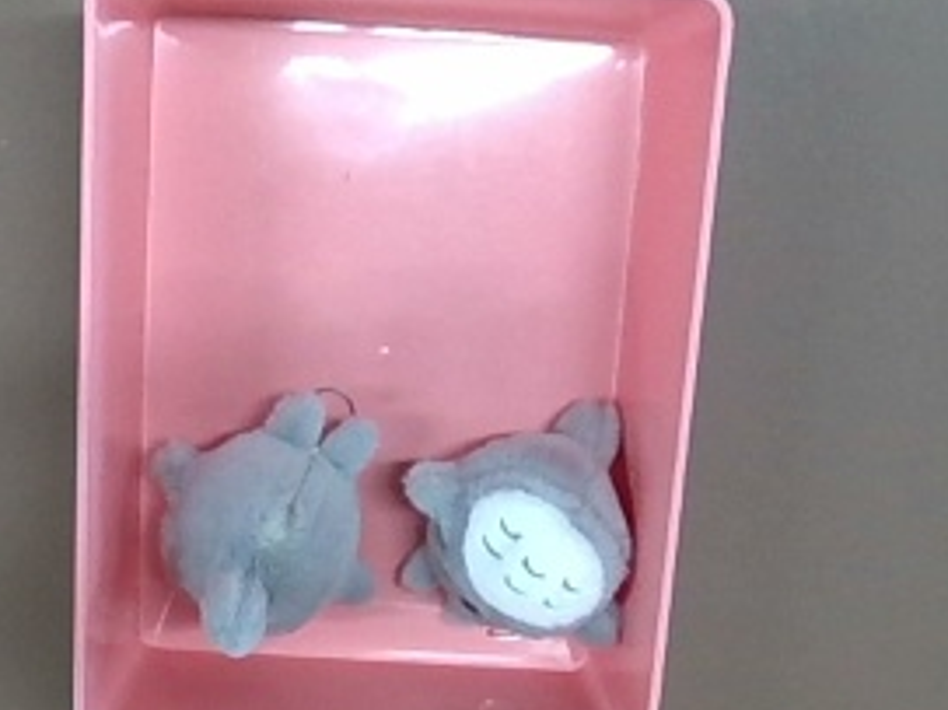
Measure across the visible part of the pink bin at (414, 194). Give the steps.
Actual size ≈ 24.4 cm
Edge pixels: (83, 354), (691, 388)
Size in pixels = √((691 − 83)² + (388 − 354)²) = 609 px
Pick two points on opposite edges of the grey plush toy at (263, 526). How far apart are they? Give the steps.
Actual size ≈ 8.7 cm
Edge pixels: (169, 565), (354, 489)
Size in pixels = √((354 − 169)² + (565 − 489)²) = 200 px
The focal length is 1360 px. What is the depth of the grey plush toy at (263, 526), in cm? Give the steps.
Distance = focal length × actual size / size in pixels = 1360 × 8.7 / 200 = 59.2 cm
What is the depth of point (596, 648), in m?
0.632
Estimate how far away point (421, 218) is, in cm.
61.0
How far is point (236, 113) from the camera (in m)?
0.602
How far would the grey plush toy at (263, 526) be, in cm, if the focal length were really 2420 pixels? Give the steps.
Distance = focal length × actual size / size in pixels = 2420 × 8.7 / 200 = 105.3 cm
